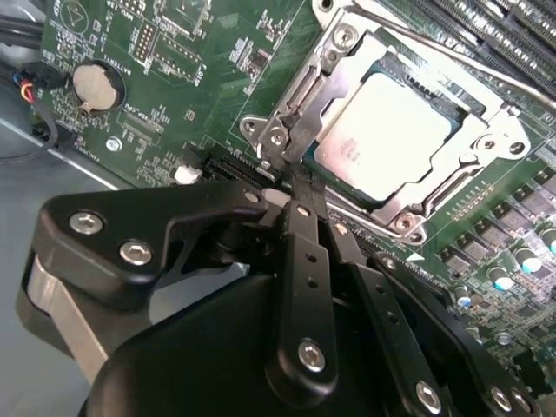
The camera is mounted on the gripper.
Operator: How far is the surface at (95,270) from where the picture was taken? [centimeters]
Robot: 6.5 centimeters
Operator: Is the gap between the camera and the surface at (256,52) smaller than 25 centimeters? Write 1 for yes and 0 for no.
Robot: 1
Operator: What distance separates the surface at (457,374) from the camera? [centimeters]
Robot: 8.4 centimeters
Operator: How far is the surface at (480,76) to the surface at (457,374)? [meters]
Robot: 0.103 meters
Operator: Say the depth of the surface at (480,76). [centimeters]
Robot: 12.5 centimeters
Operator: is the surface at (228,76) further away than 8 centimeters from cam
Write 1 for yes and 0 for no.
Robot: 1
